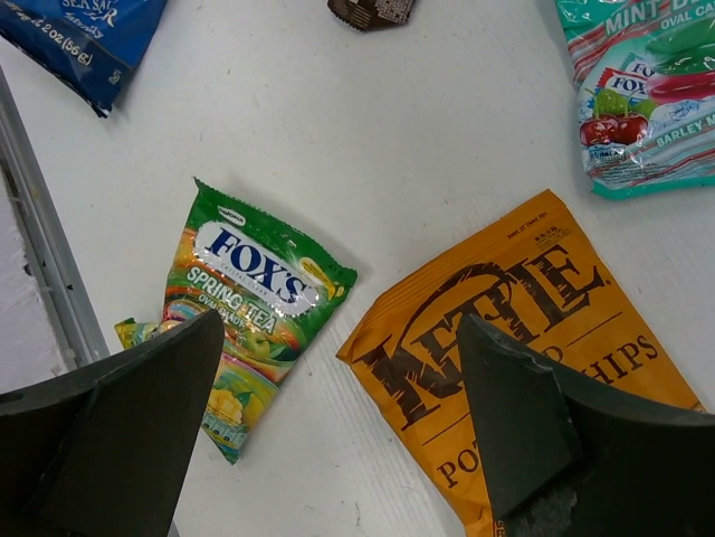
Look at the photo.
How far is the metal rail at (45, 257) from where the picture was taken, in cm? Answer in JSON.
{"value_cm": 39.5}
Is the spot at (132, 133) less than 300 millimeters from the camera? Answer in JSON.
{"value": false}
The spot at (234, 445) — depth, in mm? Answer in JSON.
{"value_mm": 308}
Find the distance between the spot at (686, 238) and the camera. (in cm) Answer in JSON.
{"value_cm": 26.3}
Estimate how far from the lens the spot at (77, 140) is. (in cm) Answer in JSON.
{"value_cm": 38.8}
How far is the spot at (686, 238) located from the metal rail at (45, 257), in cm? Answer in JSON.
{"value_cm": 50.3}
